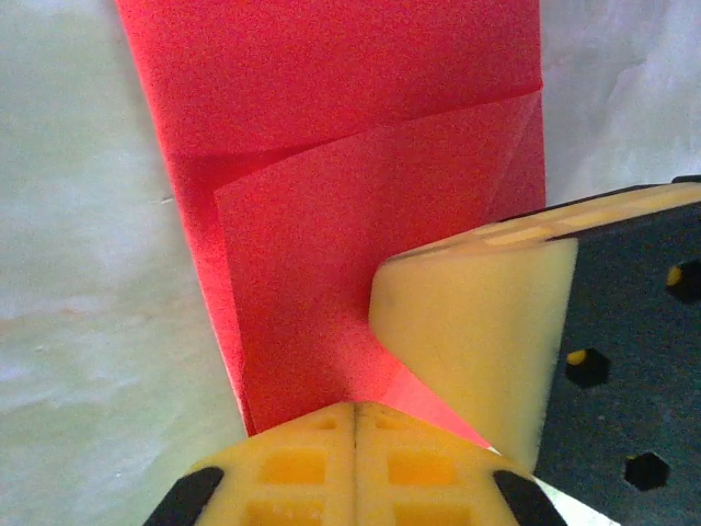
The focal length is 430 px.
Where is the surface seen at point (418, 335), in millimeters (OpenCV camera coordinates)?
(12, 13, 79)

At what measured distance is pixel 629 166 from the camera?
0.15m

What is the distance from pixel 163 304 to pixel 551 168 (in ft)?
0.35

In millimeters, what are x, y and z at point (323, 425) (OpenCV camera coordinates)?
(-5, 30, 78)

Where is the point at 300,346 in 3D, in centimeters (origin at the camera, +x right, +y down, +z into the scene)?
(-1.0, 1.6, 8.2)

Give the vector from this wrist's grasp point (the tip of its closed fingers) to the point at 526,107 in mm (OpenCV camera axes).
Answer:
(44, -69, 14)

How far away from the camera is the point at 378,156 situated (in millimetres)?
85

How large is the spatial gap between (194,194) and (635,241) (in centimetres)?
6.3

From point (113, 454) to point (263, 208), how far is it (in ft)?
0.15

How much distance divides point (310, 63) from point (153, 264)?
1.65 inches

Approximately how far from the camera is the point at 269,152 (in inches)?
2.81

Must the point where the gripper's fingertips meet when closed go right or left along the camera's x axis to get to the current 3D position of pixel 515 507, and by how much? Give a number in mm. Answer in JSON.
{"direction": "right", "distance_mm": 20}

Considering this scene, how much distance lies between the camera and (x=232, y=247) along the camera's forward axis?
7.1 cm

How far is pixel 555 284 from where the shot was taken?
6.0cm

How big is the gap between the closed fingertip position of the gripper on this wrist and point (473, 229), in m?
0.05

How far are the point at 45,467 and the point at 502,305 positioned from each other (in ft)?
0.23

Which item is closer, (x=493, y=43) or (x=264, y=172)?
(x=264, y=172)

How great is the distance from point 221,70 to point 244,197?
0.064 ft

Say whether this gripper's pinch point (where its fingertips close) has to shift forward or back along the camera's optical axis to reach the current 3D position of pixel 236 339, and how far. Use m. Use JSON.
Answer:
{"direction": "back", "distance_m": 0.020}

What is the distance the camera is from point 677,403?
2.33 inches

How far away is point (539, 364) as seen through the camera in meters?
0.06

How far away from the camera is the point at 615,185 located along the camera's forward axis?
14.7cm

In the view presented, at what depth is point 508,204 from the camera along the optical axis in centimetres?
11.2

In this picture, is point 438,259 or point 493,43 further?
point 493,43
